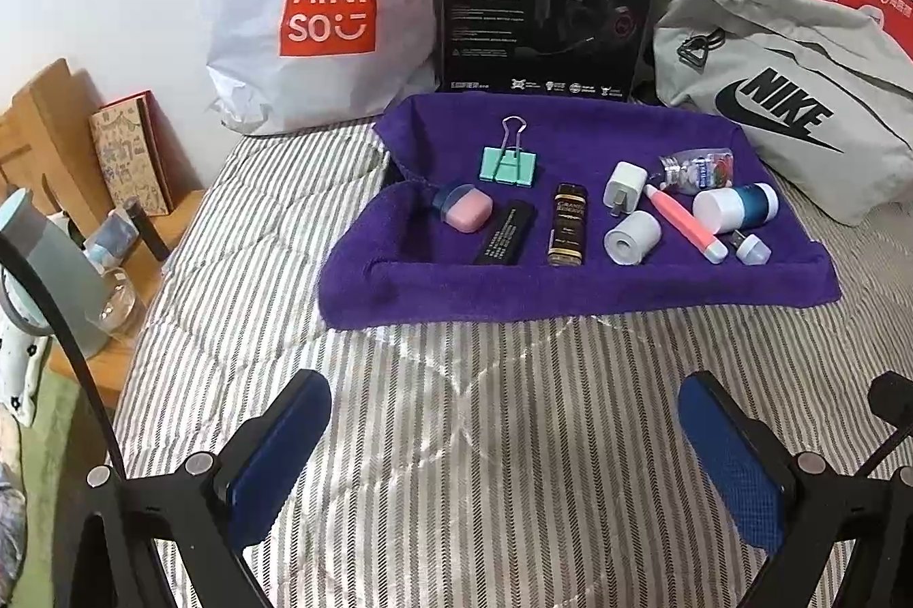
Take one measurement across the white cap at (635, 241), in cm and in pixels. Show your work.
Real size ≈ 2.8 cm
Edges: (618, 224), (647, 253)
Size in pixels = √((647 - 618)² + (253 - 224)²) = 41 px
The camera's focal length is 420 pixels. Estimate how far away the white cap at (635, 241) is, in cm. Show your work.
Depth = focal length · real size / size in pixels = 420 · 2.8 / 41 = 28.7 cm
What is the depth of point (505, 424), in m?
0.216
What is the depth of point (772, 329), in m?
0.260
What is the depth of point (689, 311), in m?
0.268
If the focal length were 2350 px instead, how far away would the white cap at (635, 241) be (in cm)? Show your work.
Depth = focal length · real size / size in pixels = 2350 · 2.8 / 41 = 160.5 cm
